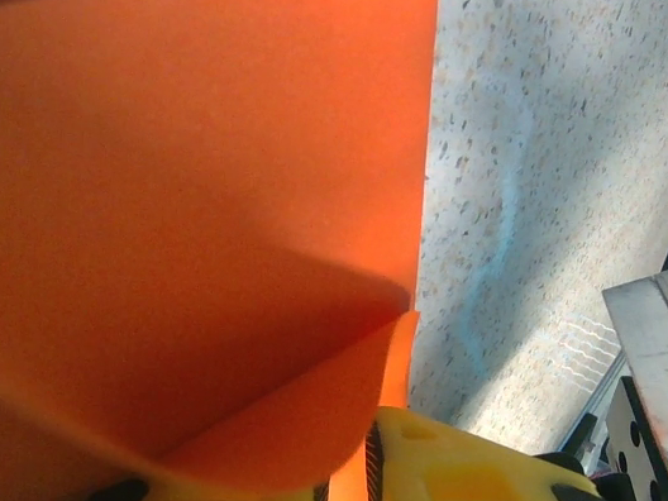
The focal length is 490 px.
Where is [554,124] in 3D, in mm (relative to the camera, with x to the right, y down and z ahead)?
(62, -35, 136)

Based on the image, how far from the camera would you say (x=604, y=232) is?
0.766 feet

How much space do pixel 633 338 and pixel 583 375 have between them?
31.0cm

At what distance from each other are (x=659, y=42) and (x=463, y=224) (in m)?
0.143

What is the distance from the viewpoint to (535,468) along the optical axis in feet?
0.214

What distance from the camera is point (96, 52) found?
47 mm

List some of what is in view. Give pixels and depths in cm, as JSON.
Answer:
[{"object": "paper", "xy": [175, 185], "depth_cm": 5.7}]

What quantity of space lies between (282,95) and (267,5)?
0.011 metres

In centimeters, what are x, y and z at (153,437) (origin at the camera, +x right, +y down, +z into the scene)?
(-2.5, 2.6, 6.7)

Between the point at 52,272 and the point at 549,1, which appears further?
the point at 549,1

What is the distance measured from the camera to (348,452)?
74 millimetres

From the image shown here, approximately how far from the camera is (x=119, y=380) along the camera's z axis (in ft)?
0.199

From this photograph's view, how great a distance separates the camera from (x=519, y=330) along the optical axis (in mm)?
184

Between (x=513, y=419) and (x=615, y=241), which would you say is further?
(x=615, y=241)

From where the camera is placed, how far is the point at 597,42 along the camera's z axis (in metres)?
0.139

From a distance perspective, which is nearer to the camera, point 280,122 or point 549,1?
point 280,122

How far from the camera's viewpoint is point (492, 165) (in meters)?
0.116
